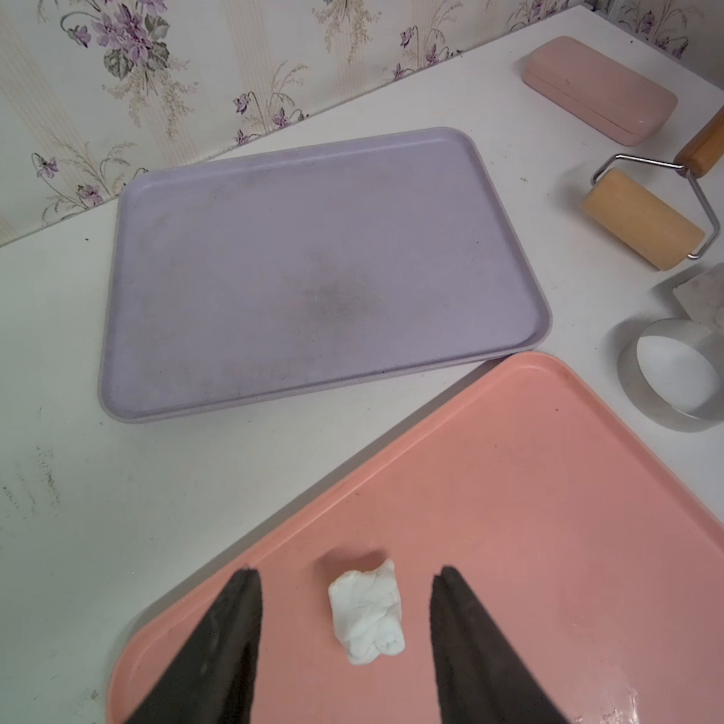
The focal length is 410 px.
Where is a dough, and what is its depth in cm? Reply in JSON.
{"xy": [366, 610], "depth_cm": 23.8}
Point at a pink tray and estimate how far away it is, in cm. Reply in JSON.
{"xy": [590, 501], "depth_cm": 28.9}
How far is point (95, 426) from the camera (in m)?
0.33
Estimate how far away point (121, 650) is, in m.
0.26
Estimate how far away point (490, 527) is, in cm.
28.4
